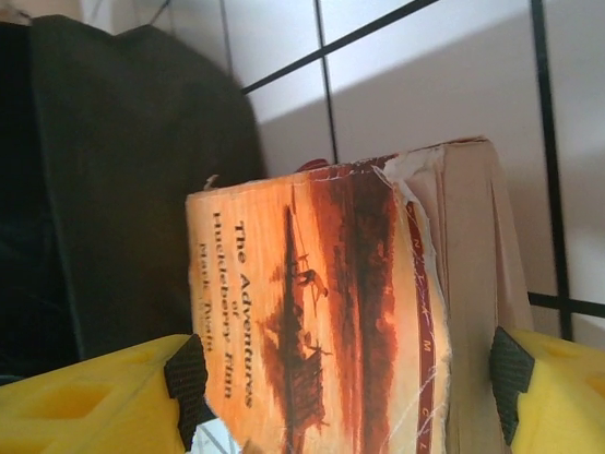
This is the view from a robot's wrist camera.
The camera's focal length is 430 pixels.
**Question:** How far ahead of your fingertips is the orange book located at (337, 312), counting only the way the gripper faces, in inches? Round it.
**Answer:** 1 in

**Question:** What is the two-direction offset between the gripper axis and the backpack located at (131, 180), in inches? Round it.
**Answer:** Left by 5 in, down by 1 in

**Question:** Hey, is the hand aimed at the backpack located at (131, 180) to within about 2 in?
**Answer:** No

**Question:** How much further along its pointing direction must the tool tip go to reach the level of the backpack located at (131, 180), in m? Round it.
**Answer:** 0.14 m

